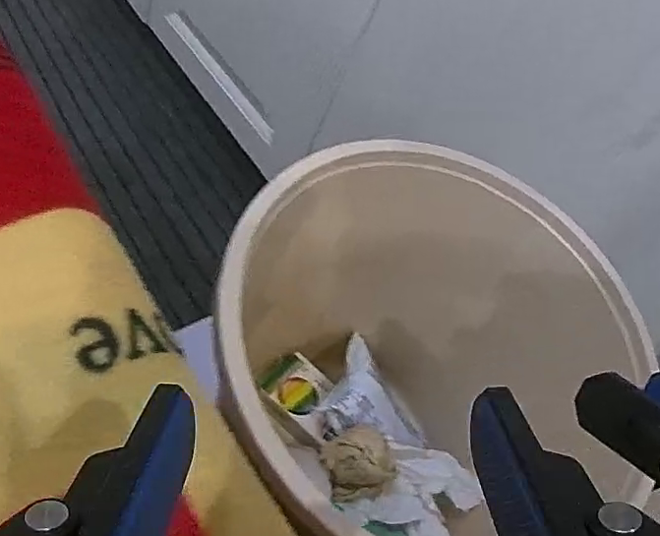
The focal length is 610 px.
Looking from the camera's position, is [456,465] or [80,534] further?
[456,465]

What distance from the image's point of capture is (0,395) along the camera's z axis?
14.5 centimetres

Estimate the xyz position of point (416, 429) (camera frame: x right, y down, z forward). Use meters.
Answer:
(0.079, 0.148, 0.539)

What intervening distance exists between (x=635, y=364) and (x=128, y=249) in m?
0.644

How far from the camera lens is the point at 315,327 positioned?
1.633 ft

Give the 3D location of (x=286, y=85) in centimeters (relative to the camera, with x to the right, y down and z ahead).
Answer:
(-5.5, -23.0, 73.8)

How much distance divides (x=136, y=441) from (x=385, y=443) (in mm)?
374

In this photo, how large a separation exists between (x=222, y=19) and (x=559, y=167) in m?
0.531

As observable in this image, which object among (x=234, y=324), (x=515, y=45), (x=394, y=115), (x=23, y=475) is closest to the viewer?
(x=23, y=475)

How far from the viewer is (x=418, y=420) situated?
1.778ft

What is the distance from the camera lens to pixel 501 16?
47.6 cm

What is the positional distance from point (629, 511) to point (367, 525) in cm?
37.9

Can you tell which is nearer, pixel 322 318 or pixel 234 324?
pixel 234 324

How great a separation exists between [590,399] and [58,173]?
0.615ft

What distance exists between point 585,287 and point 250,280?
218 millimetres

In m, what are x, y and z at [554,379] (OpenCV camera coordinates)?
(0.159, 0.079, 0.405)

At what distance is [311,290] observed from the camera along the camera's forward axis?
0.447 m

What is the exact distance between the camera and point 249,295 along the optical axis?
0.362m

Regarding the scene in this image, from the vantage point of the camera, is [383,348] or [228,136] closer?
[383,348]

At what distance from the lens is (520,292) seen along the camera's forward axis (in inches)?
16.36

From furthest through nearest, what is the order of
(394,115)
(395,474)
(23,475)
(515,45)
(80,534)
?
(394,115), (515,45), (395,474), (23,475), (80,534)

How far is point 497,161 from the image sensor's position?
0.540 m

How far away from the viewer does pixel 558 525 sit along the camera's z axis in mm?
77
